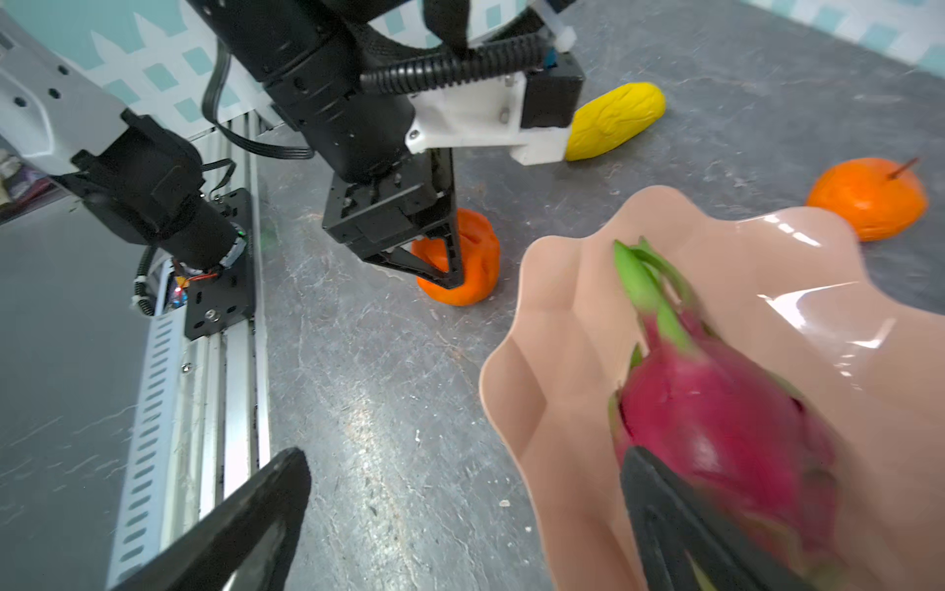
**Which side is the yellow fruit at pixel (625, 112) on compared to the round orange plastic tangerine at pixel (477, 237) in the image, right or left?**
Right

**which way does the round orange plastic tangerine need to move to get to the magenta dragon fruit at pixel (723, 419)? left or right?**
Right

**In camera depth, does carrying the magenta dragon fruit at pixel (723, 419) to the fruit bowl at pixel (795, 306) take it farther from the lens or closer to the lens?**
Farther

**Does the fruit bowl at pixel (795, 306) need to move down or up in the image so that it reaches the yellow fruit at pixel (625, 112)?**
Up

